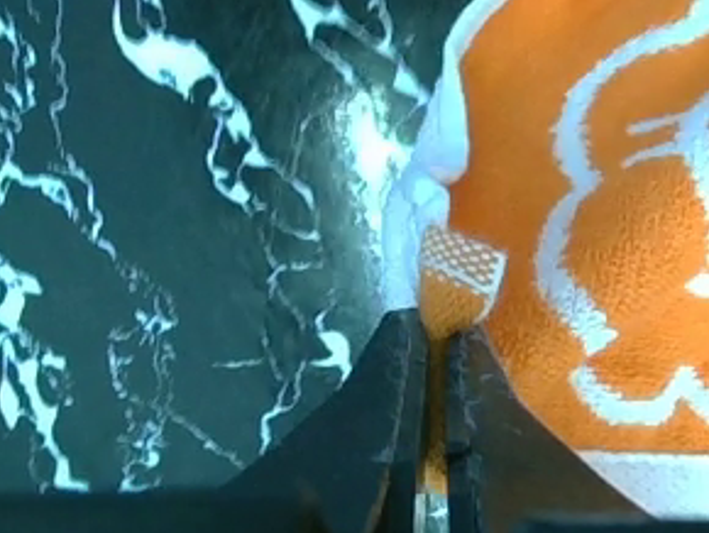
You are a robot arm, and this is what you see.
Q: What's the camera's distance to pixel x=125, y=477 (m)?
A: That's 0.32 meters.
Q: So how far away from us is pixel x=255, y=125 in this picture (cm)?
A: I'd estimate 28 centimeters.
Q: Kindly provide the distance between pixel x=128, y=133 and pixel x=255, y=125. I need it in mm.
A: That's roughly 40 millimeters.
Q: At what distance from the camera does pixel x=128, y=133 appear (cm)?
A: Depth: 29 centimeters.
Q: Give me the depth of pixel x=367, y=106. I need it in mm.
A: Approximately 275 millimeters.
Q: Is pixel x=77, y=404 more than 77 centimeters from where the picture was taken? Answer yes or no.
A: No.
